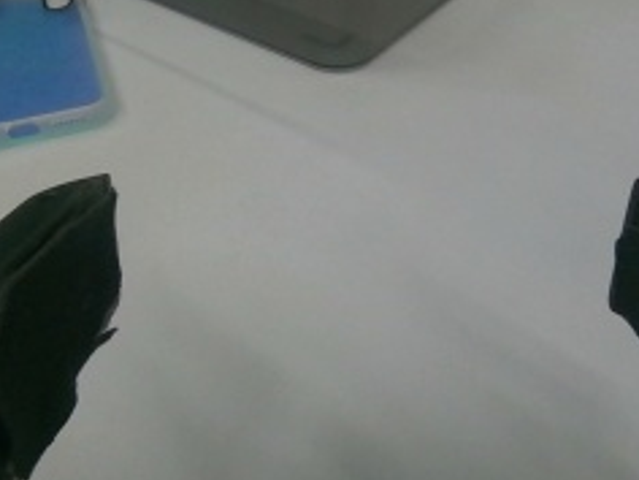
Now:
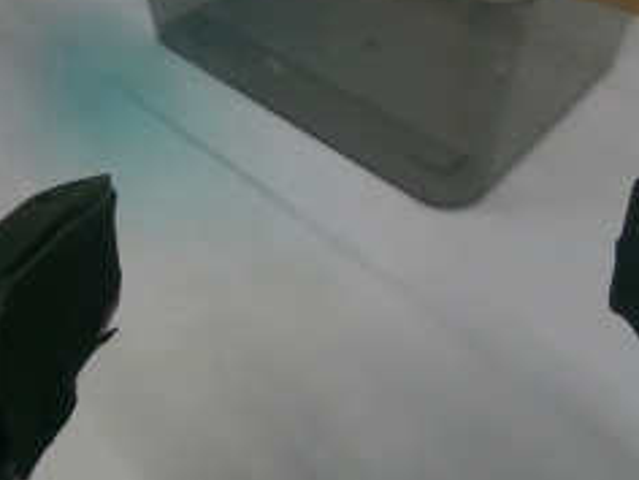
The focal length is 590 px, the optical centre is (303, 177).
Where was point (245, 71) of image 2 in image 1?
out of view
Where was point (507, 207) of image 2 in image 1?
[392, 69]
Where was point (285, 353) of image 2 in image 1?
[189, 178]
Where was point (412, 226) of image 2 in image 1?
[307, 85]
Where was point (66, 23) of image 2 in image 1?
out of view
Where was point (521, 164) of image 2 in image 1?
[404, 40]
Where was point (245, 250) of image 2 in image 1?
[150, 108]
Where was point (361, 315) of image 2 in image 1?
[260, 147]
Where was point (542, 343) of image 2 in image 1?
[422, 157]
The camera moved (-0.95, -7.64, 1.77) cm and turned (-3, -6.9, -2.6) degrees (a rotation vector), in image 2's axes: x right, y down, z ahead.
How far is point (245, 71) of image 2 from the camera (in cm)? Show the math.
Match in image 1: out of view, so can't triangulate
Depth by eye ≈ 30.2 cm
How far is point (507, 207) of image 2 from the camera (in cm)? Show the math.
Match in image 1: (392, 69)
Lens distortion: small
Without the rotation = (392, 69) rotated by (3, 6.9, 2.6) degrees = (474, 39)
Disparity in y = 39 - 207 = -168 px
Pixels from centre = 39 - 177 = -138 px
Depth = (focal length * move down - pixels from centre * move ahead) / disparity = (590 * (-7.64) - (-138) * 1.77) / (-168) = (-4507.6 - (-244.26)) / (-168) = -4263.34 / (-168) = 25.4 cm
